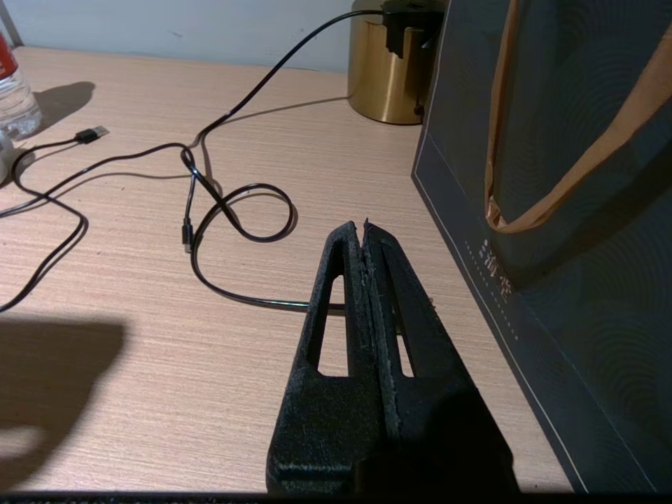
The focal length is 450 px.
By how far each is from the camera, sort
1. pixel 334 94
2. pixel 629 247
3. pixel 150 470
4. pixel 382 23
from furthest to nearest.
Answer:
1. pixel 334 94
2. pixel 382 23
3. pixel 150 470
4. pixel 629 247

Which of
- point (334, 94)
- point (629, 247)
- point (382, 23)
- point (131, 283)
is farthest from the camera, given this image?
point (334, 94)

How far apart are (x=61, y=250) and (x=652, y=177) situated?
0.40 m

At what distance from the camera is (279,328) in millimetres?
326

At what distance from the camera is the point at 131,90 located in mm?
549

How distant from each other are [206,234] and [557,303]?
0.27m

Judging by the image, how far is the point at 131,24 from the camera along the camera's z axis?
0.59 m

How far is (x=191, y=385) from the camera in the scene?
0.956 feet

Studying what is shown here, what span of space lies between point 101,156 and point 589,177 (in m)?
0.44

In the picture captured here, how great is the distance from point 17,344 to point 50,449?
8.7 centimetres

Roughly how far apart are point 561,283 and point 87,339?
30.7cm

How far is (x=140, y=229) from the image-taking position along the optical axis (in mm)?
386

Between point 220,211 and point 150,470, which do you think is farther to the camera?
point 220,211

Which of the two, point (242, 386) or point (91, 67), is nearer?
point (242, 386)

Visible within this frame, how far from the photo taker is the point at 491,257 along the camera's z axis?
32.2cm

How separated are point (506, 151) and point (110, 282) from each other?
0.982ft

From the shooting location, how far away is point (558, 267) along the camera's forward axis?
0.25 meters

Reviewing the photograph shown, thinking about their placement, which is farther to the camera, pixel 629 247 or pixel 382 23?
pixel 382 23

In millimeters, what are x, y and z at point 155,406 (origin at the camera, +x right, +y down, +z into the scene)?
(-115, 97, 280)

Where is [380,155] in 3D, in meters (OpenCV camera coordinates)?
(0.045, -0.101, 0.478)

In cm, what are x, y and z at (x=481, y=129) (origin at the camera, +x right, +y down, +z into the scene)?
(9.7, -8.2, 30.5)

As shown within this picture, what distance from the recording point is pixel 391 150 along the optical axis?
1.591 feet

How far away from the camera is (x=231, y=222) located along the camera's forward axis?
39.7 centimetres
